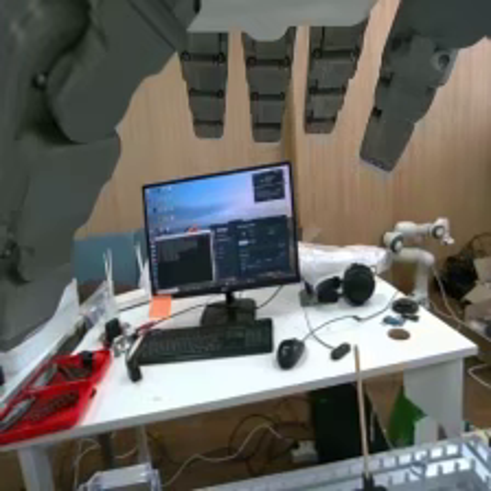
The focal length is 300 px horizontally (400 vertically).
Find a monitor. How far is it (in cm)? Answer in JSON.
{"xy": [226, 233], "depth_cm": 107.4}
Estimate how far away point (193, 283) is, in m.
1.087
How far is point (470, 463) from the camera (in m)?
0.428
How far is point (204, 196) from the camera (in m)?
1.077
